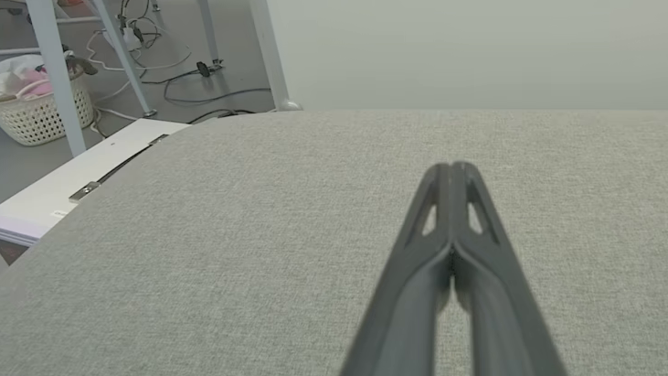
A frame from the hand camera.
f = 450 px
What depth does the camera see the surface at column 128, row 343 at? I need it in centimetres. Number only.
28.8
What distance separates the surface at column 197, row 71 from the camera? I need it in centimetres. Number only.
168.0
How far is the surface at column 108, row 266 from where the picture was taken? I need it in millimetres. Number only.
349
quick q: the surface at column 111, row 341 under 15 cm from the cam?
no
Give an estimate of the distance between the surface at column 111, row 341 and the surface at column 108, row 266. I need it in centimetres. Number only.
7.2
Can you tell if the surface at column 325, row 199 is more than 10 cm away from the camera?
yes
